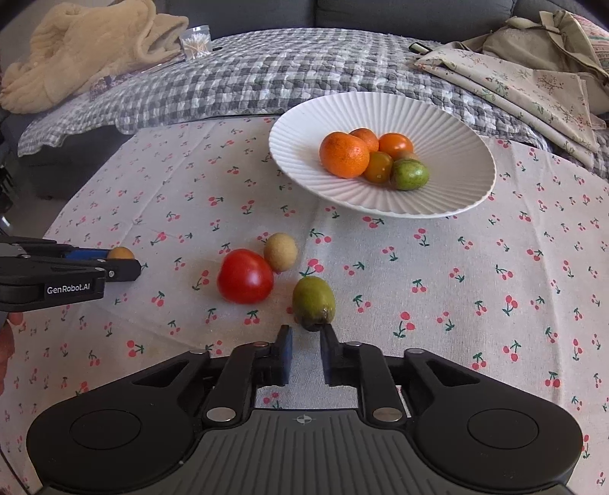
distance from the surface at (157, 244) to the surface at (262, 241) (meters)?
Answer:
0.106 m
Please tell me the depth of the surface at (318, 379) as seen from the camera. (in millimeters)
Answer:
161 mm
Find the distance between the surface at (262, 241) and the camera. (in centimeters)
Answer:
22.9 cm
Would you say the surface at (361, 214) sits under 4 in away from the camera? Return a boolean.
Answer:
false
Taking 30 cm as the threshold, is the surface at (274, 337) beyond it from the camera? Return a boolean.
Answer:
false
